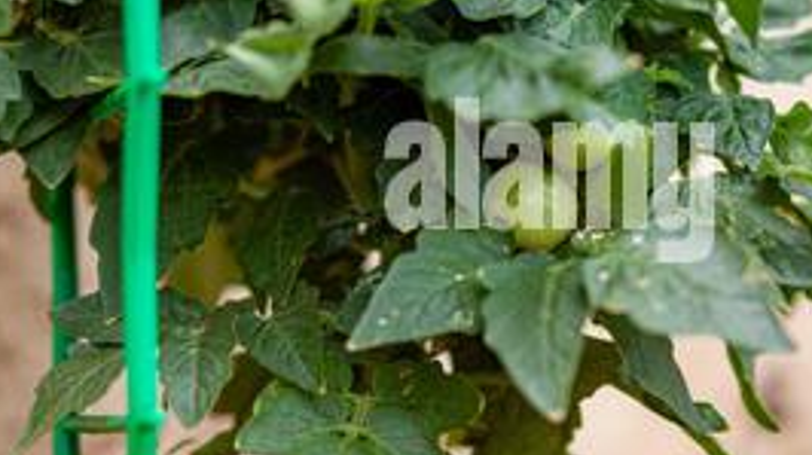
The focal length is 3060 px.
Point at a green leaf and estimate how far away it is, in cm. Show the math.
Position in the image: (685, 291)
Edges: (584, 264), (773, 316)
Size in pixels = √((773 - 584)² + (316 - 264)²) = 196 px
Actual size ≈ 5.1 cm
Depth = focal length × actual size / size in pixels = 3060 × 5.1 / 196 = 79.6 cm
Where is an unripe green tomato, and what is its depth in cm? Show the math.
Position in the image: (532, 206)
Edges: (496, 175), (566, 236)
Size in pixels = √((566 - 496)² + (236 - 175)²) = 93 px
Actual size ≈ 2.6 cm
Depth = focal length × actual size / size in pixels = 3060 × 2.6 / 93 = 85.5 cm
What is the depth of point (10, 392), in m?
1.14
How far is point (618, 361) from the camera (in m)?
0.91
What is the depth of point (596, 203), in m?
0.87
